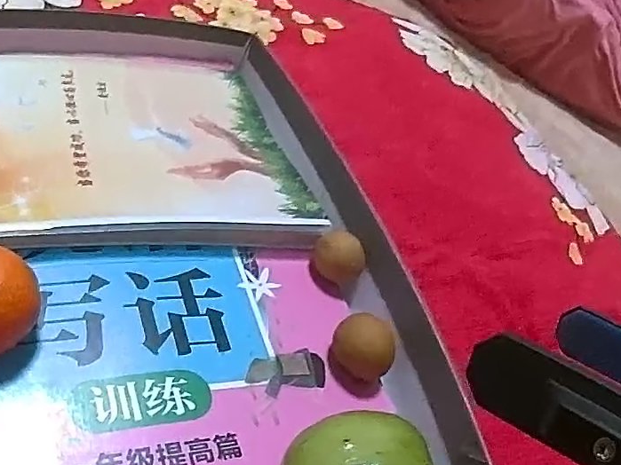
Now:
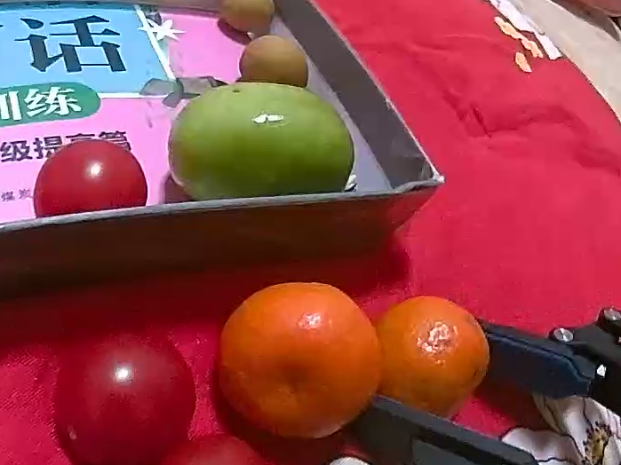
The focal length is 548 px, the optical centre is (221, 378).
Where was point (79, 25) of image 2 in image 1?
[183, 283]
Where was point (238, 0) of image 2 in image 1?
[333, 252]
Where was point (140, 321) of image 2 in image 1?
out of view
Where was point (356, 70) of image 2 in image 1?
[439, 357]
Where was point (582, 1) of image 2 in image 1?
out of view
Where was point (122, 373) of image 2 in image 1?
out of view
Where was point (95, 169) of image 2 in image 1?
out of view
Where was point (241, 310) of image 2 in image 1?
out of view
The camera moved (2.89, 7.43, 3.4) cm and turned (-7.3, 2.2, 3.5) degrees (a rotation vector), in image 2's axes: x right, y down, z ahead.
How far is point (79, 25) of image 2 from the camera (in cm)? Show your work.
Same point in image 1: (183, 283)
Lens distortion: too large to triangulate
Estimated depth ≈ 17.7 cm
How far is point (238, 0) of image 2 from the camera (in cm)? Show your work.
Same point in image 1: (333, 252)
Lens distortion: too large to triangulate
Estimated depth ≈ 19.3 cm
